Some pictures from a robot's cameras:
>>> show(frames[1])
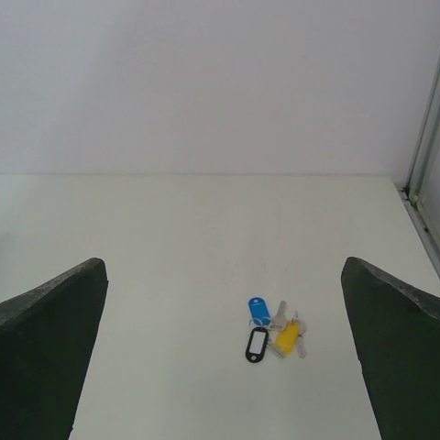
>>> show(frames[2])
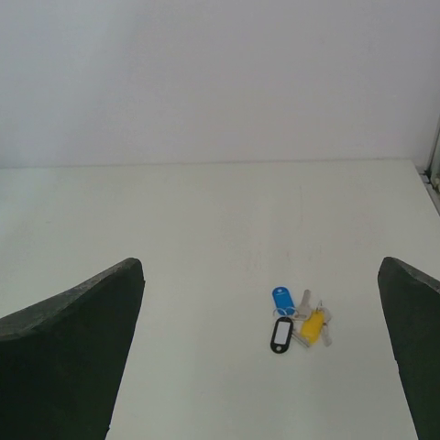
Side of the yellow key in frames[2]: right.
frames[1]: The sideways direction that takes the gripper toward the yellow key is right.
